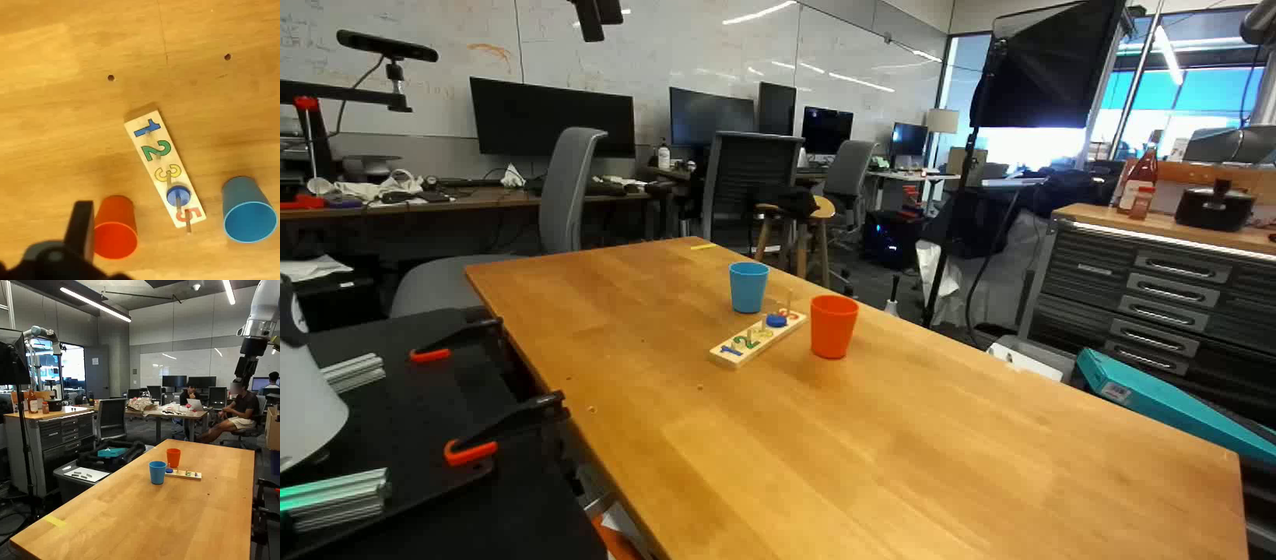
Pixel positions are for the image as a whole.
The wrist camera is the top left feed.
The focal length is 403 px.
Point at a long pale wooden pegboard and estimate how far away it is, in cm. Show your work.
Location: (162, 164)
Edge pixels: (150, 177), (182, 162)
Apparent span = √((182 − 150)² + (177 − 162)²) = 35 px
Physical span ≈ 5.4 cm
Distance from the camera = focal length × physical span ÷ apparent span = 403 × 5.4 ÷ 35 = 62.2 cm
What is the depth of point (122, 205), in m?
0.640
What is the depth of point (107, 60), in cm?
54.4
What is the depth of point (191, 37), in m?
0.523
